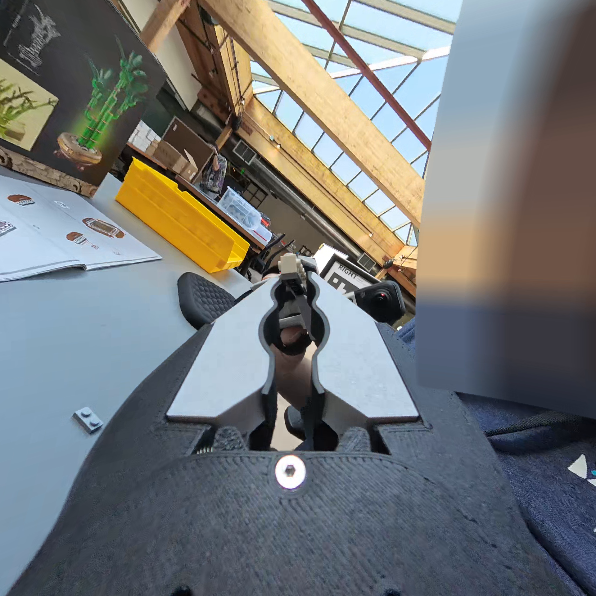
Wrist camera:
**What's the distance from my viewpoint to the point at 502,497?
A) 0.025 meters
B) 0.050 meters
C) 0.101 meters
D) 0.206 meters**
B) 0.050 meters

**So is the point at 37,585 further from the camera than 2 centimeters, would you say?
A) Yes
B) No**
A) Yes

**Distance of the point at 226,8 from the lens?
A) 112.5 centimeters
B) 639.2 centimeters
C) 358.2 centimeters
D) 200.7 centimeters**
C) 358.2 centimeters

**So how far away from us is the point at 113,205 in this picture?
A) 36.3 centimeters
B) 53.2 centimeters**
B) 53.2 centimeters

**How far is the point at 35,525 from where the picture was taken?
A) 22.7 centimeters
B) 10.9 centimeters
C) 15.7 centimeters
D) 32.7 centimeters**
B) 10.9 centimeters

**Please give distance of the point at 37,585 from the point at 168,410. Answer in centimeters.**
3.1 centimeters

